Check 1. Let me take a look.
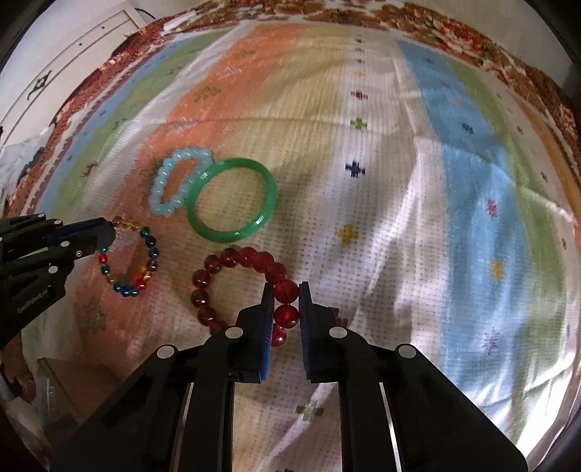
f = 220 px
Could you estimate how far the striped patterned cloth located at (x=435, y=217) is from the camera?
14.3cm
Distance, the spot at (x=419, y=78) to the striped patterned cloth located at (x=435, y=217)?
24.7cm
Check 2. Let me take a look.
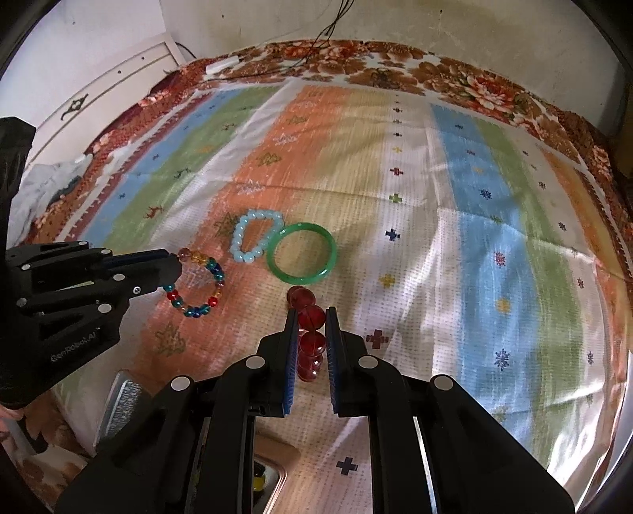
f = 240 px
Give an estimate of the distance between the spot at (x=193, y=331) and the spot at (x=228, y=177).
22.5cm
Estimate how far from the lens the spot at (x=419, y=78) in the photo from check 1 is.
22.4cm
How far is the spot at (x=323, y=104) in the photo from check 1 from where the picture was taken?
19.7cm
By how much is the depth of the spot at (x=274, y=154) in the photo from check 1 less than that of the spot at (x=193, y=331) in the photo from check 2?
3.3cm
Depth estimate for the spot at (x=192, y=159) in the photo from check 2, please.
36.4cm
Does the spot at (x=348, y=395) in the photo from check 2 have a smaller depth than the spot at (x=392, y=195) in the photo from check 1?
yes
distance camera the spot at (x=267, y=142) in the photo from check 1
18.2cm
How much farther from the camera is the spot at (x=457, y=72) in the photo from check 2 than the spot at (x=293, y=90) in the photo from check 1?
29.6cm
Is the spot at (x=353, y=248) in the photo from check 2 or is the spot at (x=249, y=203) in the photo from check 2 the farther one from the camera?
the spot at (x=249, y=203) in the photo from check 2
